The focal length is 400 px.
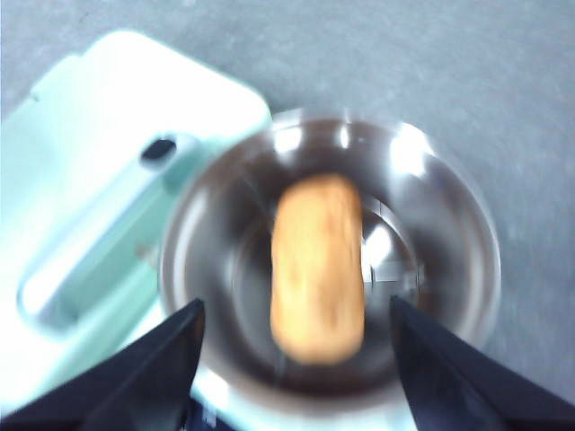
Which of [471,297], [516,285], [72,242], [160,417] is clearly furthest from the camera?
[516,285]

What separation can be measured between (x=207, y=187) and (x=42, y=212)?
0.431 ft

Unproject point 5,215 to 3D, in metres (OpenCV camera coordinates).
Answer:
(-0.186, 0.001, 0.261)

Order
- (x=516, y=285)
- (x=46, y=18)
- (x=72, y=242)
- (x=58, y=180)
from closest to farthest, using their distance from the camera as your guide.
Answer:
(x=72, y=242) → (x=58, y=180) → (x=516, y=285) → (x=46, y=18)

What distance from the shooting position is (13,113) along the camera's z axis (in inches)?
11.48

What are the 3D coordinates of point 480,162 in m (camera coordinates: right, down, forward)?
(0.162, -0.045, 0.355)

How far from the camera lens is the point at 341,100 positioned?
0.392 m

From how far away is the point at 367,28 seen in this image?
0.424 metres

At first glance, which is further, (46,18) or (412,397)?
(46,18)

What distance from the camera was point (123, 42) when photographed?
12.06 inches

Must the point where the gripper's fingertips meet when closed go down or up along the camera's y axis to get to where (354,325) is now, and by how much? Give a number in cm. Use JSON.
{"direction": "down", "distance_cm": 2.1}

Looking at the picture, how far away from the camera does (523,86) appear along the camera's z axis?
382 millimetres

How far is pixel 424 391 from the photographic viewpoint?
0.307ft

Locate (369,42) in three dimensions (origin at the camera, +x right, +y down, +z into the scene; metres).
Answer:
(0.077, -0.176, 0.417)

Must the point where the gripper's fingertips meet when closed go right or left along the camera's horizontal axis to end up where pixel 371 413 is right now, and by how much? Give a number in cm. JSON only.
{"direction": "right", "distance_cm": 3.0}

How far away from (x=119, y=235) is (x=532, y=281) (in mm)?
299

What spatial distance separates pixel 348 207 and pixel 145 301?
0.151 meters

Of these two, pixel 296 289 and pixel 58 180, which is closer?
pixel 296 289

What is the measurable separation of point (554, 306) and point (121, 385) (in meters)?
0.326

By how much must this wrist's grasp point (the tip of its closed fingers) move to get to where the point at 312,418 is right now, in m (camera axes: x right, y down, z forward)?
(0.006, 0.052, 0.039)

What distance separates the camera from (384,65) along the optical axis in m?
0.404

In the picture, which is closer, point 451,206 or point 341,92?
point 451,206

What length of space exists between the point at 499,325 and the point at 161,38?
1.404 ft

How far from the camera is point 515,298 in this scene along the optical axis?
12.23 inches

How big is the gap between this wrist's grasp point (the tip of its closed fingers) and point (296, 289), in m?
0.063

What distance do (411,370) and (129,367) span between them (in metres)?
0.065

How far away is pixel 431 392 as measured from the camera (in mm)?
90
